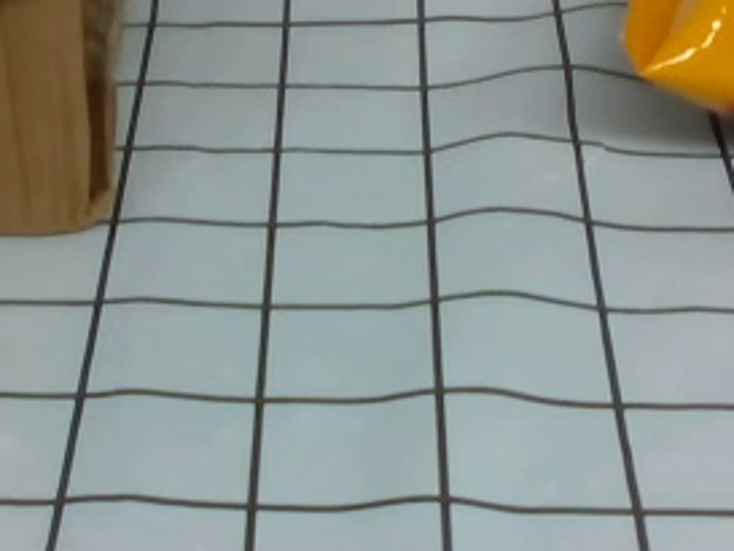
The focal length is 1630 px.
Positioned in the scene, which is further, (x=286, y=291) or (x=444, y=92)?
(x=444, y=92)

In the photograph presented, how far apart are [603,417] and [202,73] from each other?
0.205 m

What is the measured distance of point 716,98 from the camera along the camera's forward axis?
0.509 m

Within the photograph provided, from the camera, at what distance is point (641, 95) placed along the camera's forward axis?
56.2cm

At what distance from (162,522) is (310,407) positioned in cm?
5.7

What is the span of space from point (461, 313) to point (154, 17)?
0.630 feet

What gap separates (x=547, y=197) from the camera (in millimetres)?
513

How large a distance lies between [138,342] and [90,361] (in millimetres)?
15

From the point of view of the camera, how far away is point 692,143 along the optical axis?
54.1cm

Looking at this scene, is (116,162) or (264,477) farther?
(116,162)

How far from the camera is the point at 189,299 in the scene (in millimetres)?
464

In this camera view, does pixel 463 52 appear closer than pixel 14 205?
No

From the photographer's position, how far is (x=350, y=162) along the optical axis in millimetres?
524

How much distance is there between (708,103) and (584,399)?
0.121 meters

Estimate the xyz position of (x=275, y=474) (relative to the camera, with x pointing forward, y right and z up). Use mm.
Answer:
(409, -23, -50)

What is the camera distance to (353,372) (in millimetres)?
442

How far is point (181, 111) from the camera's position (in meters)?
0.542

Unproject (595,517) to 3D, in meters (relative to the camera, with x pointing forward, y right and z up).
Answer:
(0.403, 0.057, -0.060)

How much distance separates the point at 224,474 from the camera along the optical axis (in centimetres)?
40.8

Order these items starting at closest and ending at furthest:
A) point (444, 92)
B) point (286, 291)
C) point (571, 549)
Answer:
point (571, 549), point (286, 291), point (444, 92)

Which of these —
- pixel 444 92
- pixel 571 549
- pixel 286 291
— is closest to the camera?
pixel 571 549

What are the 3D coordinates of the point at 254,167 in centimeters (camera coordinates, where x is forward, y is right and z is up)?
(51.9, -3.6, 3.4)

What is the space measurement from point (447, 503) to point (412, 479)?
0.012 m
